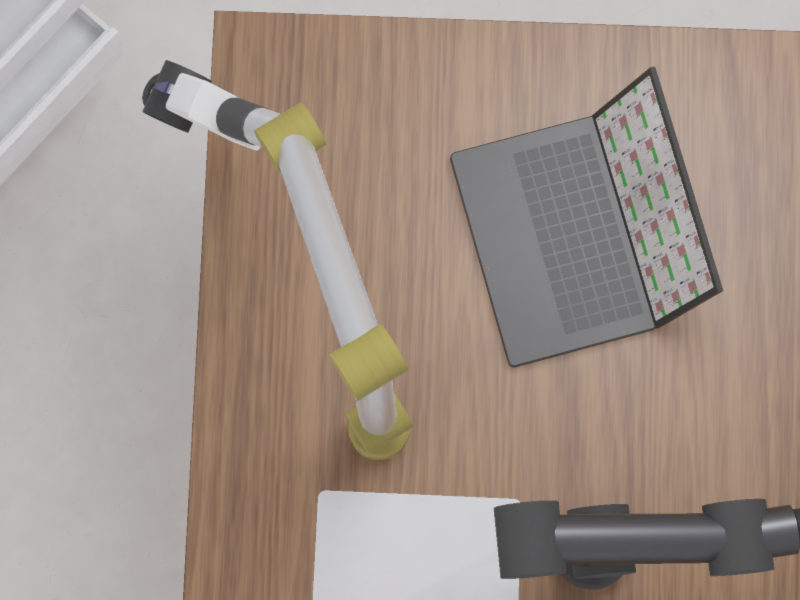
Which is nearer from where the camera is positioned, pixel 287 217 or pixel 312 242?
pixel 312 242

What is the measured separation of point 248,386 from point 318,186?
44.1cm

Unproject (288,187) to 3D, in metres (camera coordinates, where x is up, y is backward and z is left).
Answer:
(0.138, -2.784, 0.137)

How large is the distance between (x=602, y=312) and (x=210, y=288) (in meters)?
0.539

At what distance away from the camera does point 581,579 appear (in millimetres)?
3023

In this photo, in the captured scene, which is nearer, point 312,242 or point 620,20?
point 312,242

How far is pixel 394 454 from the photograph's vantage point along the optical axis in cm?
306.6

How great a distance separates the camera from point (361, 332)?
2.602 meters

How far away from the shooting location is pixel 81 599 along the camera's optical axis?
12.421ft

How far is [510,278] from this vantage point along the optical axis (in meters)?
3.121

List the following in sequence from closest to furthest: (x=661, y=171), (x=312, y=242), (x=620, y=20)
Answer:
(x=312, y=242), (x=661, y=171), (x=620, y=20)

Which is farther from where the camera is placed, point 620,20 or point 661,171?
point 620,20

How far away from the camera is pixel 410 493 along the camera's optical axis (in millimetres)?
3078

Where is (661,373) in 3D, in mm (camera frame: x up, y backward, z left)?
(-100, -3109, -357)

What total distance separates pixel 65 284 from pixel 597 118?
3.747ft

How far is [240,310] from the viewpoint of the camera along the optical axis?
10.249 feet

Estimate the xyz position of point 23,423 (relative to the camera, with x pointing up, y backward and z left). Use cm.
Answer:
(-20.8, -384.0, 63.6)

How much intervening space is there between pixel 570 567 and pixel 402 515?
237 millimetres

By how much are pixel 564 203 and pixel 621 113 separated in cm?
15.1

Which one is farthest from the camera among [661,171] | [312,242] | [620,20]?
[620,20]

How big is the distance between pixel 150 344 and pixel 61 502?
1.000 feet

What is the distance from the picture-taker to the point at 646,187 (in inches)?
120.38

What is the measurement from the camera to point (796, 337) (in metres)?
3.119
